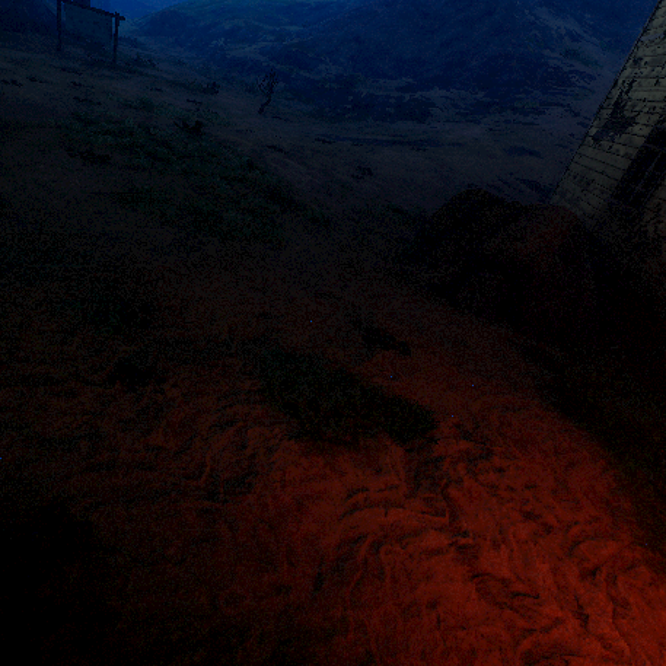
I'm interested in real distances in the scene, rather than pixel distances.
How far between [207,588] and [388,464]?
1.95 metres

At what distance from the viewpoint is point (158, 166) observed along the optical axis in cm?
968

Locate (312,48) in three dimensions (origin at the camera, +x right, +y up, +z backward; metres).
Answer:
(-1.88, 22.82, -38.22)

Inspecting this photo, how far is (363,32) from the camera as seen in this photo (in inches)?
1495

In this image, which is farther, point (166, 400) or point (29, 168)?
point (29, 168)

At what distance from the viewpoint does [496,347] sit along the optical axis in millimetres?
7112

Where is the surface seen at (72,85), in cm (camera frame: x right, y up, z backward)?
(-864, 816, -1468)

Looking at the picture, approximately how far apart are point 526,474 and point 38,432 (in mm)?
4351

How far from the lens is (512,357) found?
275 inches

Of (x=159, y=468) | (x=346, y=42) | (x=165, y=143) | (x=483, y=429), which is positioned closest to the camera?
(x=159, y=468)

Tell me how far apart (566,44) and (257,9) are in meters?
36.1

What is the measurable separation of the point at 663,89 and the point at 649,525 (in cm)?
917

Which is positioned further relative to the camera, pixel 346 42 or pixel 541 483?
pixel 346 42

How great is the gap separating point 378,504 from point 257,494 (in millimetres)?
990

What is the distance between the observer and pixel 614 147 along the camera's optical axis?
11210 millimetres

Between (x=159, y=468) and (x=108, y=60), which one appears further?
(x=108, y=60)

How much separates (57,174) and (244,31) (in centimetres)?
4525

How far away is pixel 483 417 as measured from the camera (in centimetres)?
535

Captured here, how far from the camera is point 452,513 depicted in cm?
394

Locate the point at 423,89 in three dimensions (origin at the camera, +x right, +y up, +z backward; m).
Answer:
(5.58, 15.63, -31.38)

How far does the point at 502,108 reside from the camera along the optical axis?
26912 mm

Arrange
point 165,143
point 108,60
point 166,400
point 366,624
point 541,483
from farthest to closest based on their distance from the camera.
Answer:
point 108,60 → point 165,143 → point 541,483 → point 166,400 → point 366,624

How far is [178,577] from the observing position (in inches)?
106
